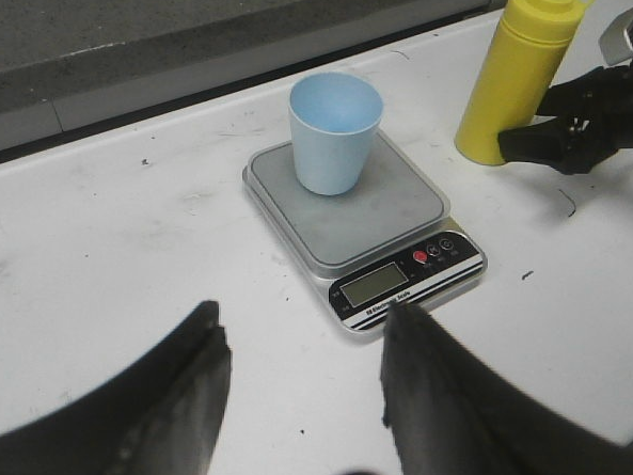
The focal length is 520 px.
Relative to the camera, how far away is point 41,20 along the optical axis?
48.2cm

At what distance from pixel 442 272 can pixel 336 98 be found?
169mm

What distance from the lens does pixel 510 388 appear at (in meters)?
0.08

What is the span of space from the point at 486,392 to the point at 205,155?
1.571 ft

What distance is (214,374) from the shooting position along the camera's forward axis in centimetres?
10.5

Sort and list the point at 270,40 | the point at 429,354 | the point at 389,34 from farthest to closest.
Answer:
the point at 389,34 → the point at 270,40 → the point at 429,354

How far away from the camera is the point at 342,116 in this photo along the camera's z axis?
44.2 cm

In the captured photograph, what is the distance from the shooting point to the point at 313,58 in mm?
631

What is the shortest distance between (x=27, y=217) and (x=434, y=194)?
36.1 centimetres

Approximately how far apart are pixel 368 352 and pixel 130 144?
12.44 inches

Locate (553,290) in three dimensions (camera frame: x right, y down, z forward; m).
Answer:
(0.203, 0.046, 0.456)

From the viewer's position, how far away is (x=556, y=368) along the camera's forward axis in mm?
411

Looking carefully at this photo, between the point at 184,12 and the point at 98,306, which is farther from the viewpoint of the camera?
the point at 184,12

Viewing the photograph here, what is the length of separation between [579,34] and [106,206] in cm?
65.4

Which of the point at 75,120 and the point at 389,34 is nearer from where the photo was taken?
the point at 75,120

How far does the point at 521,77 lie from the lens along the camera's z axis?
1.511ft

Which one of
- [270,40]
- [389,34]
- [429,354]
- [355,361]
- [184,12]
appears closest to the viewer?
[429,354]

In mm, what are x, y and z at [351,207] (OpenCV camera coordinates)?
(30, -26, 448)

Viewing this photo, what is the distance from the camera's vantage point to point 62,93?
48.1 cm

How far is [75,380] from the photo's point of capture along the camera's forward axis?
37.9 centimetres

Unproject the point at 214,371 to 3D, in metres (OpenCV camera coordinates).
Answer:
(-0.020, 0.027, 0.105)

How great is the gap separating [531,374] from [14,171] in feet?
1.59

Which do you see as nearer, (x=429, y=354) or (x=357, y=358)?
(x=429, y=354)
